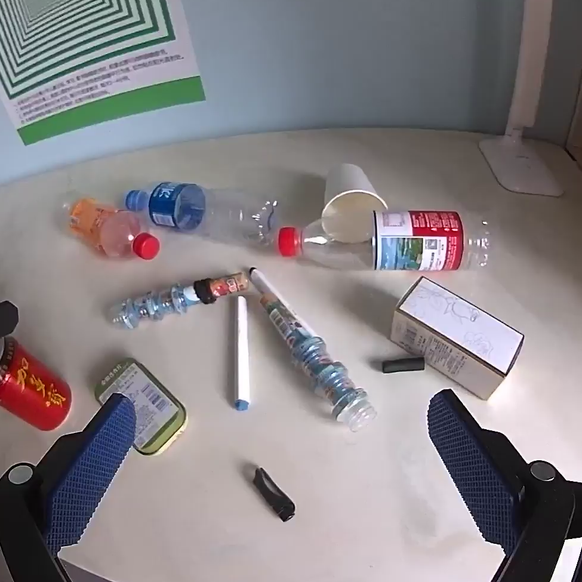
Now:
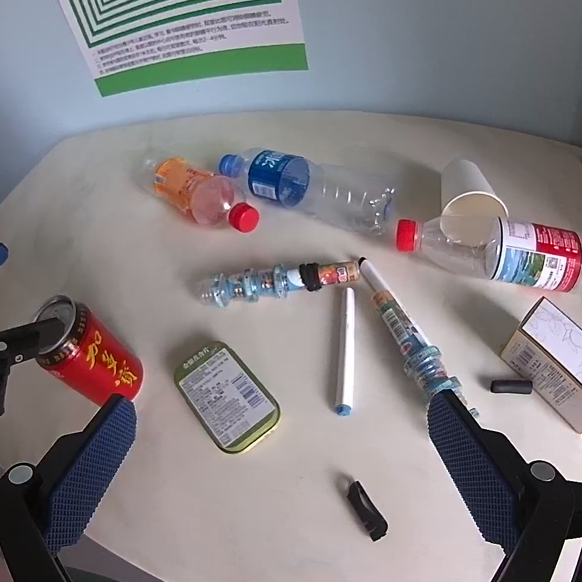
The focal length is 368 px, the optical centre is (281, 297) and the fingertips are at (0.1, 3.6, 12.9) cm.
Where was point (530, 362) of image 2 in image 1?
[416, 338]
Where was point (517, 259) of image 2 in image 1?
[395, 247]
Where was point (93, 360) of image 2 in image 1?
[23, 383]
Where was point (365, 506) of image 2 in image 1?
[270, 489]
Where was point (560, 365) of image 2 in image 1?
[444, 337]
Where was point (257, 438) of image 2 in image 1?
[168, 438]
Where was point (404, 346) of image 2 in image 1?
[289, 340]
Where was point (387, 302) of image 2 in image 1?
[272, 304]
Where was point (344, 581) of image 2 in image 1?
[264, 563]
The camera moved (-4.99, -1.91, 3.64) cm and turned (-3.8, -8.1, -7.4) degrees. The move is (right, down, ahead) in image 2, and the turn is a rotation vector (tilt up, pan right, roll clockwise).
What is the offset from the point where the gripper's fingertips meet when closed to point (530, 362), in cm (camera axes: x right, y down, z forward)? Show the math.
Match in image 1: (416, 338)
Lens distortion: too large to triangulate
Estimated depth: about 24.3 cm
Right of the camera: about 20.1 cm
Down from the camera: about 5.2 cm
Offset = (right, down, depth) - fingertips = (20.1, 5.2, 24.3) - (0.1, 3.6, 12.9) = (20.0, 1.6, 11.4) cm
Would closing now pinch that exact spot? no
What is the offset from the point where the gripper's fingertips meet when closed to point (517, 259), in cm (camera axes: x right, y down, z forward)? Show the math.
Match in image 1: (395, 247)
Lens distortion: too large to triangulate
Estimated depth: about 27.8 cm
Right of the camera: about 21.1 cm
Down from the camera: about -3.4 cm
Offset = (right, down, depth) - fingertips = (21.1, -3.4, 27.8) - (0.1, 3.6, 12.9) = (21.0, -7.0, 14.9) cm
Would closing now pinch that exact spot? no
